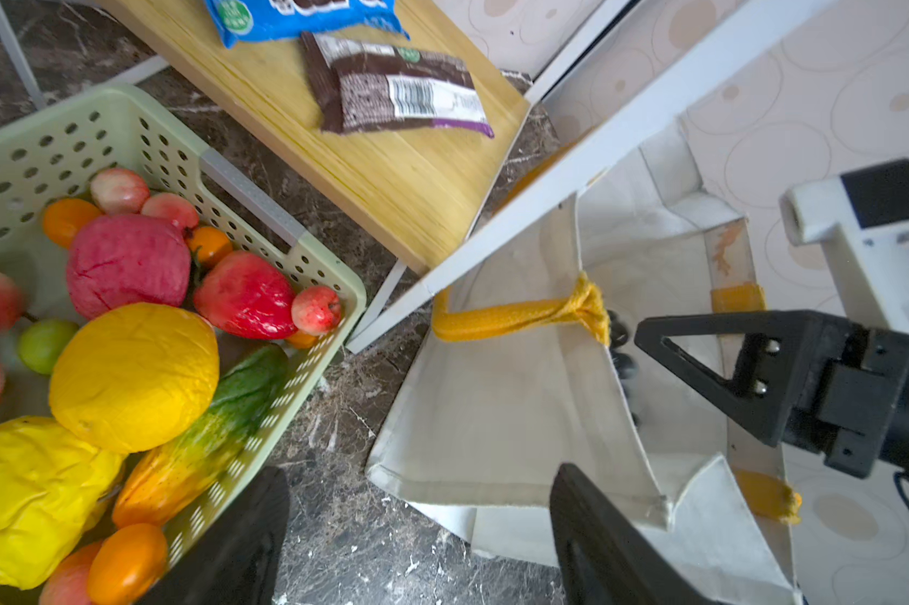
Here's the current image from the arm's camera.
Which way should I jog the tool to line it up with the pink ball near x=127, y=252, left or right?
left
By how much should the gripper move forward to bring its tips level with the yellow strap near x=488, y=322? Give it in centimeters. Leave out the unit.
11.5
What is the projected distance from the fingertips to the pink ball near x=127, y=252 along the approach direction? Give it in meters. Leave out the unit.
0.140
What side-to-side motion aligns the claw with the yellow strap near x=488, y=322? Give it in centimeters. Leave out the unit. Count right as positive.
4.3
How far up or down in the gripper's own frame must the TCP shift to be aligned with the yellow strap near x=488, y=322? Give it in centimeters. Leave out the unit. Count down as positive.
2.6
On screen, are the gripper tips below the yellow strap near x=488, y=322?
yes
